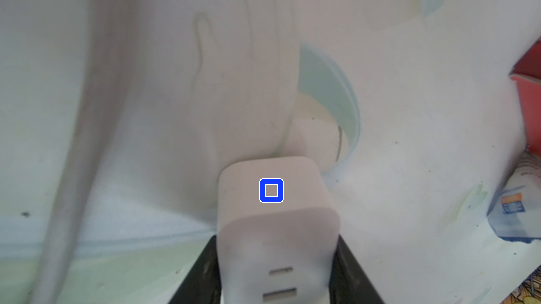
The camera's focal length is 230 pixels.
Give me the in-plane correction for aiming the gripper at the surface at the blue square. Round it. Left: 0 centimeters / up: 3 centimeters.
